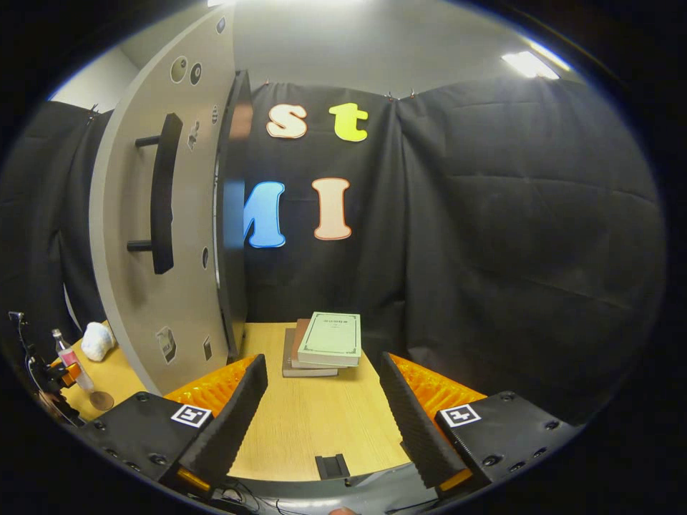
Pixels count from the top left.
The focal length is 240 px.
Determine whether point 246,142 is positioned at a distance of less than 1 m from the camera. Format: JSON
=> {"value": true}
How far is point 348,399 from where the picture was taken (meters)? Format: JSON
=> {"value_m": 0.495}
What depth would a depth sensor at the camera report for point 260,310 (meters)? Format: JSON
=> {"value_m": 0.810}
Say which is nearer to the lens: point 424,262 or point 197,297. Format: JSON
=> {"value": "point 197,297"}
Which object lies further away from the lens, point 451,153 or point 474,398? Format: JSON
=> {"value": "point 451,153"}
